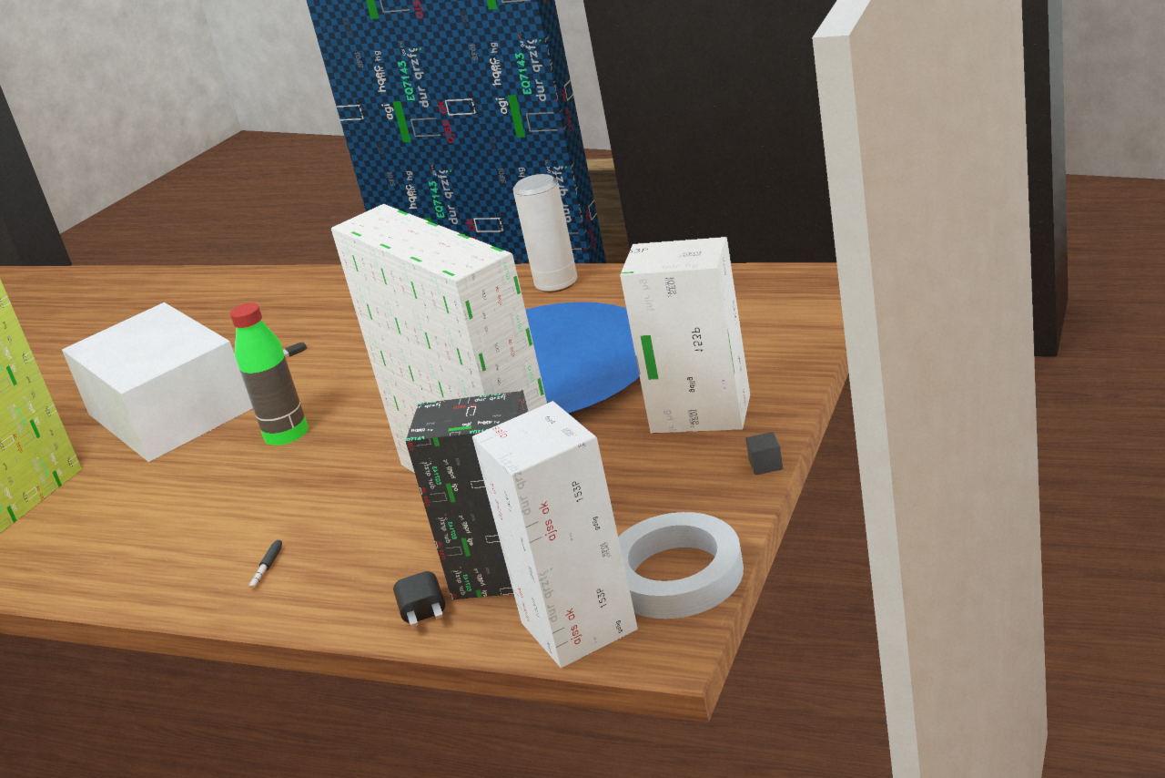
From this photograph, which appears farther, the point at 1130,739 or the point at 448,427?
the point at 1130,739

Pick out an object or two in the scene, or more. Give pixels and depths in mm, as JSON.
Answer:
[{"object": "can", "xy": [545, 232], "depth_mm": 1700}, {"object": "block", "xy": [764, 453], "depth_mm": 1325}]

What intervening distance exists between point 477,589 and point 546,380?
0.357m

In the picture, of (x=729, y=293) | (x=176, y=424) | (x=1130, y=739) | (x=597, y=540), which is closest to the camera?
(x=597, y=540)

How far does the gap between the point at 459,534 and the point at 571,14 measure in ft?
9.687

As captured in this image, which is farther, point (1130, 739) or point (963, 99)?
point (1130, 739)

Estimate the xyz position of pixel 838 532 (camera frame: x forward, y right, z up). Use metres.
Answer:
(2.415, 0.425, -0.238)

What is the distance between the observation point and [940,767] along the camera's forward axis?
1.135 meters

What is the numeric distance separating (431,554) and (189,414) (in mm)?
408

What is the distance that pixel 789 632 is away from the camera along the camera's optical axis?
2.224 m

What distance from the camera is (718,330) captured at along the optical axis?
1.354m

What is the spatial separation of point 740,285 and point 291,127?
3.385 m

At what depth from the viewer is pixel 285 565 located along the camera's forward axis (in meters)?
1.354

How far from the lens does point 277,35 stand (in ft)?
15.047

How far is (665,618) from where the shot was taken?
1185mm

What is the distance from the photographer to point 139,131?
14.958ft

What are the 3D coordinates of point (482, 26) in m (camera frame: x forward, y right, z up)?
(2.714, -0.186, 0.675)

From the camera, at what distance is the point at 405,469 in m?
1.460
